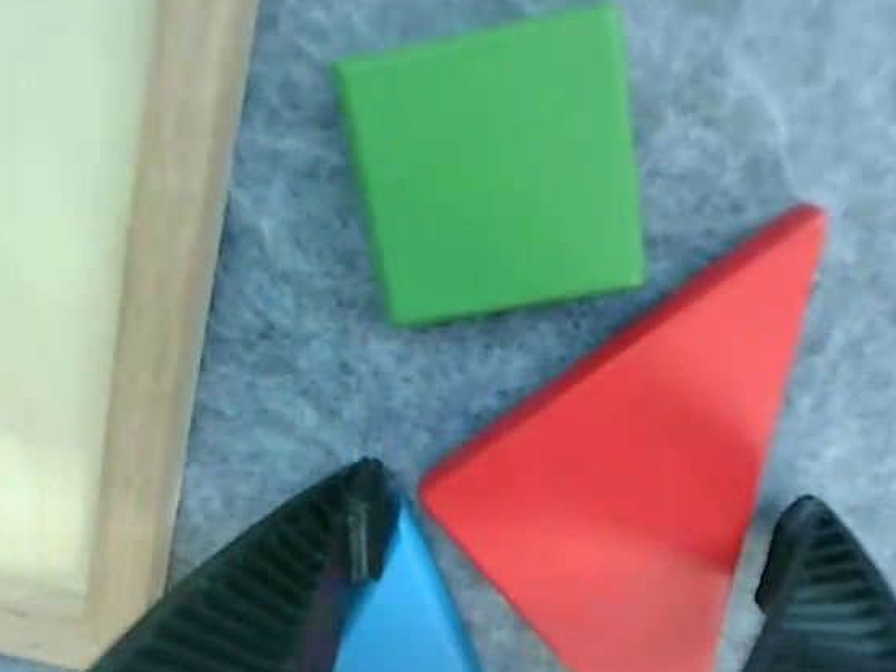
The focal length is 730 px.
<question>check: width of the green square at 491,160 < 0.01m?</question>
<answer>nope</answer>
<question>Which one's nearer, the light blue triangle at 402,637 or the green square at 491,160?</question>
<answer>the green square</answer>
<question>How far off is the wooden tray at 200,233 from the red triangle at 636,475 (m)?</question>
<answer>0.069m</answer>
